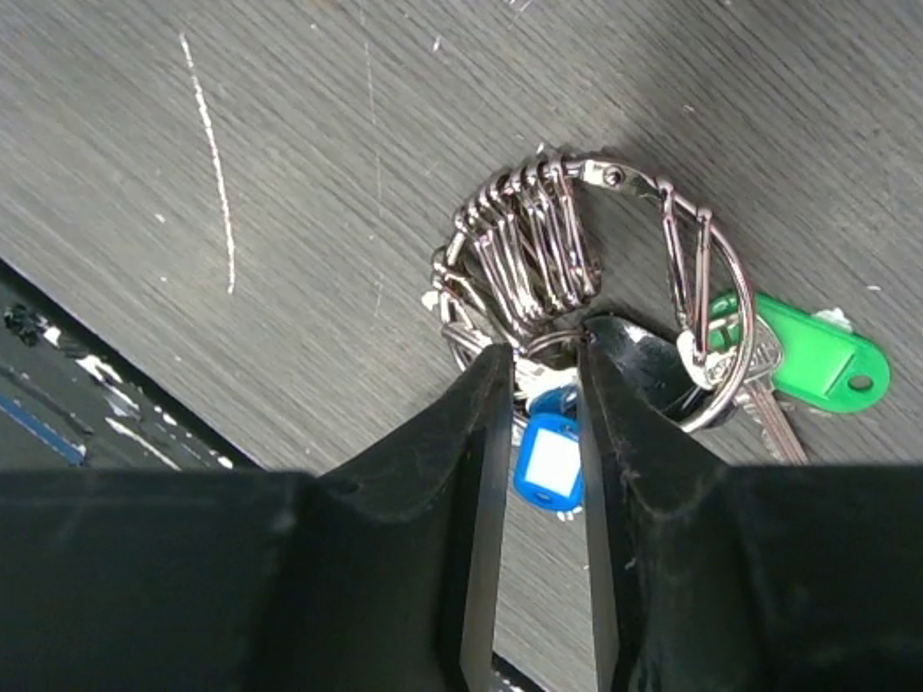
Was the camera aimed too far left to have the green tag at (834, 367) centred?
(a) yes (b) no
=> a
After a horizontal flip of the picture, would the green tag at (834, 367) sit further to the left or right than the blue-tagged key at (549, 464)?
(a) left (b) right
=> a
